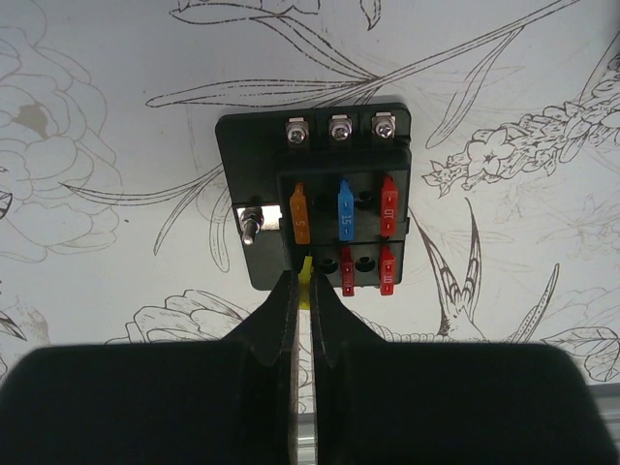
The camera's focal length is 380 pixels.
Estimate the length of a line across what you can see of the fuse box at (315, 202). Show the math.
True span: about 7.1 cm
Endpoints: (233, 207), (408, 198)
Apparent span = sqrt((408 - 233)^2 + (207 - 198)^2) = 175 px
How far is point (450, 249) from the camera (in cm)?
17.4
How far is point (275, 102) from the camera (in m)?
0.136
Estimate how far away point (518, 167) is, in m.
0.148
